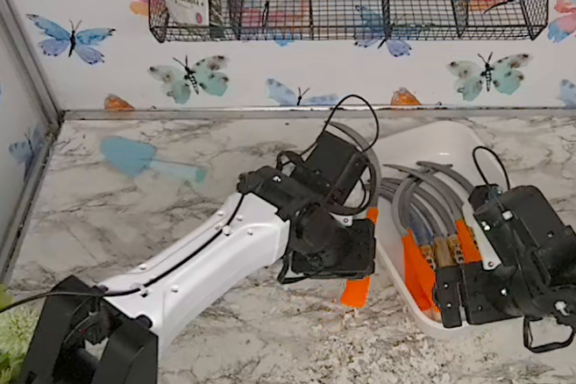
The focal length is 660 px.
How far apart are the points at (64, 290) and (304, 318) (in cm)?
51.9
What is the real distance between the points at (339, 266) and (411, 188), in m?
0.367
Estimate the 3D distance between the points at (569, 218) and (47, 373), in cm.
84.9
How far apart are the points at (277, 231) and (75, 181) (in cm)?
67.5
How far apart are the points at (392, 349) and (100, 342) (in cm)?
51.3
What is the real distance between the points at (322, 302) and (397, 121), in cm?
40.4
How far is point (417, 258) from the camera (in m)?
1.005
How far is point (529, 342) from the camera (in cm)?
68.5
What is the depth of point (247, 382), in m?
0.910
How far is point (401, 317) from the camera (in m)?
0.970
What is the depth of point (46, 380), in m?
0.496
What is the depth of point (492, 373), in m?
0.918
